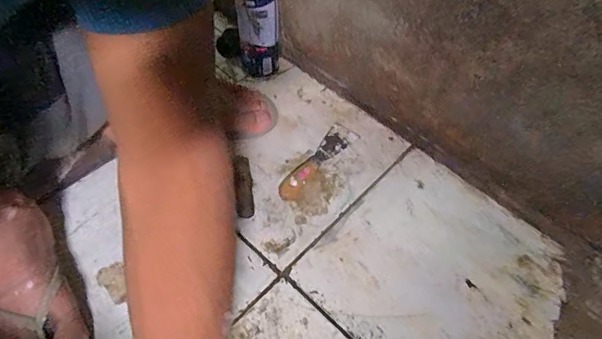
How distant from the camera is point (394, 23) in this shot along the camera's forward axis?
0.565 m

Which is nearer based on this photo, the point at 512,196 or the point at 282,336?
the point at 282,336

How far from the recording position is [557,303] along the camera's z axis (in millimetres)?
510

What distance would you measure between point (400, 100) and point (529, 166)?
0.207 m

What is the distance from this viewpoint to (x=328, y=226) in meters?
0.567

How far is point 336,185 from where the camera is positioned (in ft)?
1.996

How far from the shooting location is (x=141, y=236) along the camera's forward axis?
293mm

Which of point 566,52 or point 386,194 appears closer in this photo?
point 566,52

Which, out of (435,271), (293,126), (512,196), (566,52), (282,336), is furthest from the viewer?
(293,126)

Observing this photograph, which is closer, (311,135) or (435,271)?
(435,271)

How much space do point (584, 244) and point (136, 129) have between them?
1.847ft

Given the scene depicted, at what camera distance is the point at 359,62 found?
25.66 inches

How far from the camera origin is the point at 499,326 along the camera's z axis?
490 mm

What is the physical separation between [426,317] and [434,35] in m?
0.356

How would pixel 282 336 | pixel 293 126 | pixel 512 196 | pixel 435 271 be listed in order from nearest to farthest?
1. pixel 282 336
2. pixel 435 271
3. pixel 512 196
4. pixel 293 126

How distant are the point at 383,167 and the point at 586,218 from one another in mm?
276

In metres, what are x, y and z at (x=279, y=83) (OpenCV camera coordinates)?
(-0.038, -0.153, 0.731)

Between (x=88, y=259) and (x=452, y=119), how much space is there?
523 mm

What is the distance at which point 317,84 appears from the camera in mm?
736

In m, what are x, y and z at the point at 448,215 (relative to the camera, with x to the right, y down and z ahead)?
(0.210, 0.065, 0.578)

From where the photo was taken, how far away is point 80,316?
46.4cm

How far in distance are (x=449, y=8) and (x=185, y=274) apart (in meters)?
0.422

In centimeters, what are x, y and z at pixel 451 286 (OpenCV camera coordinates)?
(19.3, 14.9, 52.1)
